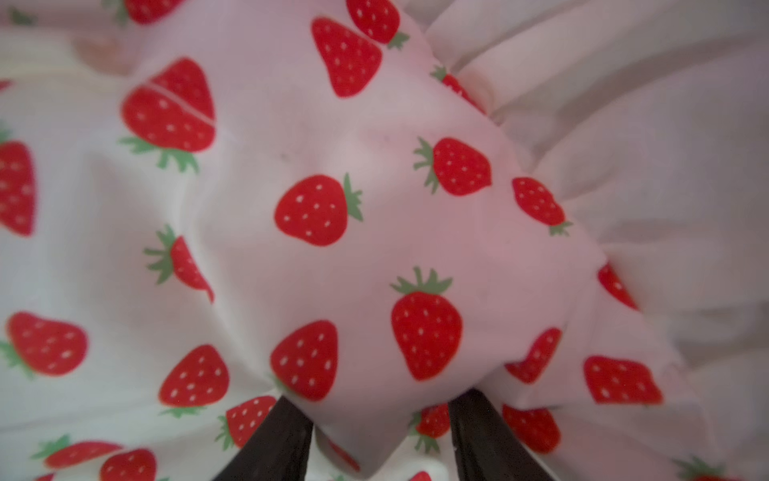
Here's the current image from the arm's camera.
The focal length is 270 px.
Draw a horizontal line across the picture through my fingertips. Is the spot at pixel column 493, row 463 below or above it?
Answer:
In the picture, the spot at pixel column 493, row 463 is below the fingertips.
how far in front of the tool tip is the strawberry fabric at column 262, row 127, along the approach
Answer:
0.5 cm in the pointing direction.
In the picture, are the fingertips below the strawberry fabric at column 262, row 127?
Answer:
Yes.
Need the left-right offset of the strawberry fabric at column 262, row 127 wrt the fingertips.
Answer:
Best guess: 2.8 cm left.
